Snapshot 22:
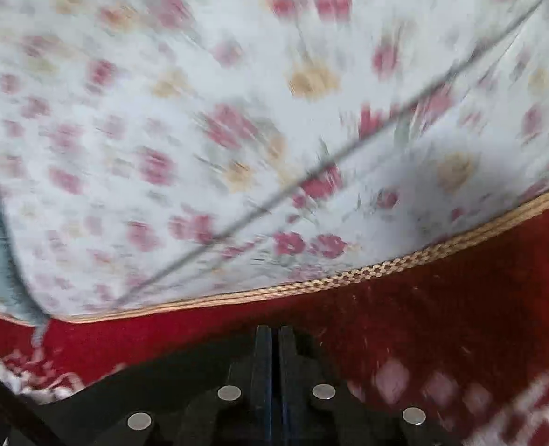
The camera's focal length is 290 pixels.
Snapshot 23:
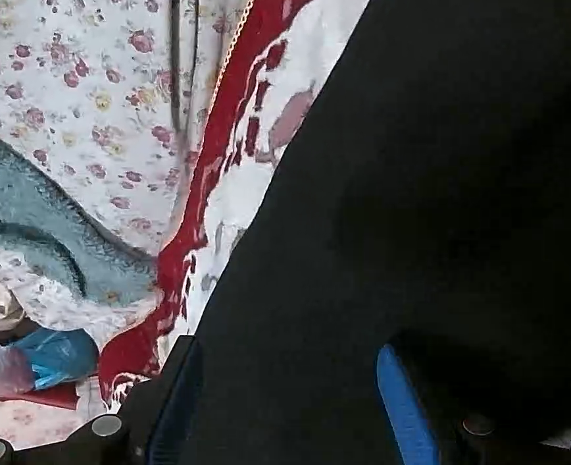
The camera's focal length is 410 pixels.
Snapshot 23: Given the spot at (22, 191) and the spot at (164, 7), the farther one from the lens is the spot at (22, 191).
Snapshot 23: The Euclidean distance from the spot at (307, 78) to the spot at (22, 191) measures 22 inches.
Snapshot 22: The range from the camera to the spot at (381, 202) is 7 inches.
